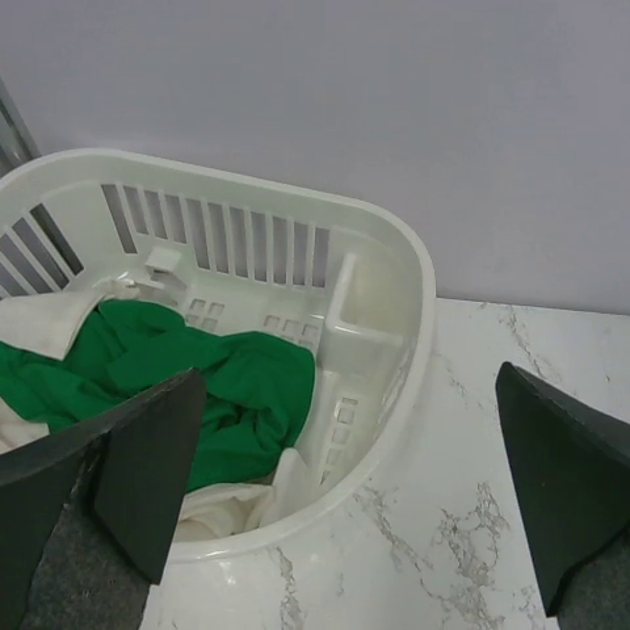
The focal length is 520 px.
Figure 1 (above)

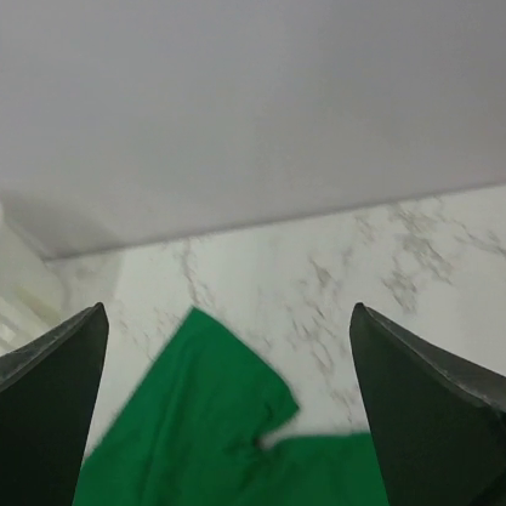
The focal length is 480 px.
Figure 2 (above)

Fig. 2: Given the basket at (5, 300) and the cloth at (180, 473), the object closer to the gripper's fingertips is the cloth.
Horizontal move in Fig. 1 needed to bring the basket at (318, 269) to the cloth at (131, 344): left.
